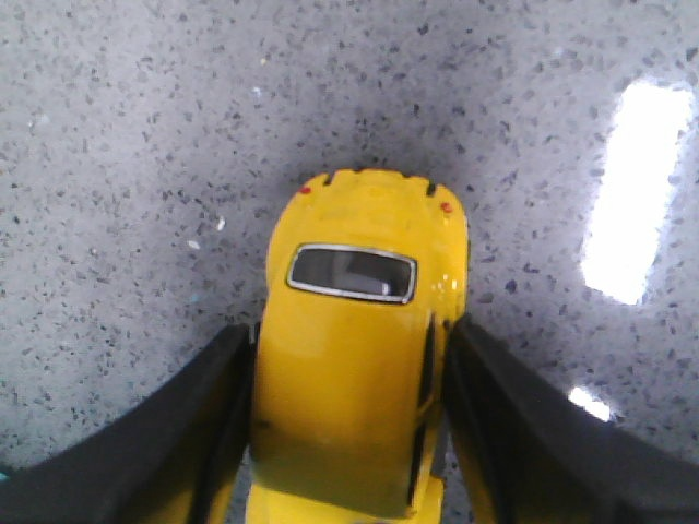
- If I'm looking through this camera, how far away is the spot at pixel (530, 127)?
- 4.9 inches
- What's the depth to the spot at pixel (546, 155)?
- 4.9 inches
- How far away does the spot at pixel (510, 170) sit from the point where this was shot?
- 5.0 inches
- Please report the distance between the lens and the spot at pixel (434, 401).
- 4.3 inches
